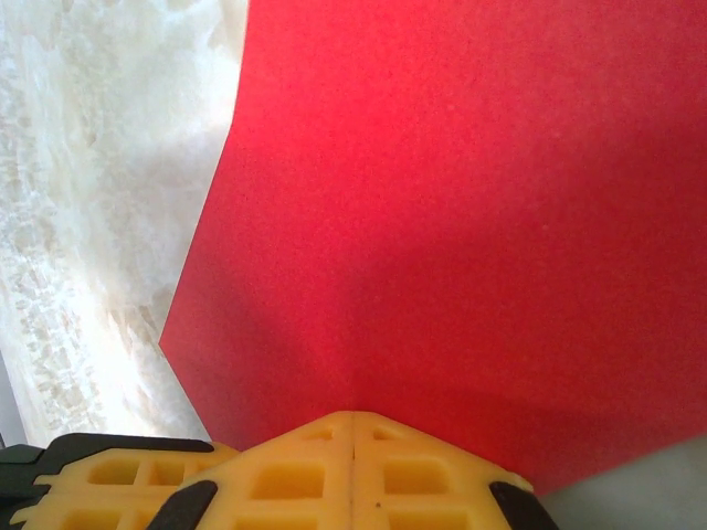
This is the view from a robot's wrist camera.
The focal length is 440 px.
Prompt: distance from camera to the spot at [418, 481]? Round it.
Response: about 0.07 meters

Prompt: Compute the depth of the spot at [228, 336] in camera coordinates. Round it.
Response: about 0.12 meters

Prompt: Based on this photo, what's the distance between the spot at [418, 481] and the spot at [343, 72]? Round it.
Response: about 0.07 meters

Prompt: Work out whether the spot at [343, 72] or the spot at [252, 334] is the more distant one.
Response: the spot at [252, 334]

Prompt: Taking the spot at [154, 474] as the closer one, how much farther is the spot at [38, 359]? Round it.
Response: about 0.24 meters

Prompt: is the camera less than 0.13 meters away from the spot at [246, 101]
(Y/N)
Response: Y

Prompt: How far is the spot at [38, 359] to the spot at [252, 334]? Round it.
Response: about 0.33 meters

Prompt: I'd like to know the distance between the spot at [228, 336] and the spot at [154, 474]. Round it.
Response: about 0.04 meters

